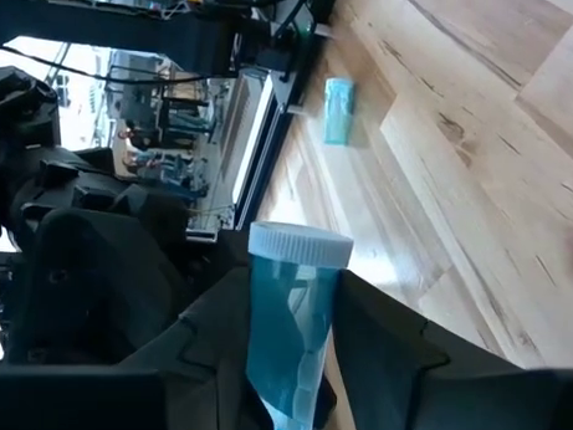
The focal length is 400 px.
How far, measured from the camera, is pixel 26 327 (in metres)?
0.120

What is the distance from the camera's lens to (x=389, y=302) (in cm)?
8.5

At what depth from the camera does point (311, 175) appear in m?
0.484

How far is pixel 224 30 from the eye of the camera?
0.465 m

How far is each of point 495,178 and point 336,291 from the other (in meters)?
0.171

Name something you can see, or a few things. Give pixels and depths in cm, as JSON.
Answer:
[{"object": "white cap", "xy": [301, 245], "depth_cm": 9.4}, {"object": "teal bottle", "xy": [295, 316], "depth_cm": 9.8}]

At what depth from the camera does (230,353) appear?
6.5 cm

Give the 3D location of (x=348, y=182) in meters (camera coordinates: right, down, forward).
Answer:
(0.059, -0.032, 0.392)

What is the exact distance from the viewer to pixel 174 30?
1.516ft

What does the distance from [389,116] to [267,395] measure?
0.282m

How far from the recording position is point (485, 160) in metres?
0.235

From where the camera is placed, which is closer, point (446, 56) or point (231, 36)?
point (446, 56)

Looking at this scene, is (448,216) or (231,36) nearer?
(448,216)

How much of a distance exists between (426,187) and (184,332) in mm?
246

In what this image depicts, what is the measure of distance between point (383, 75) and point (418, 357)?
0.326 m

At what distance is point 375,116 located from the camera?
0.355 metres

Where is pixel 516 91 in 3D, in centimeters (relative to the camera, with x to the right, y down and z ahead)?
(12.1, -6.5, 22.0)
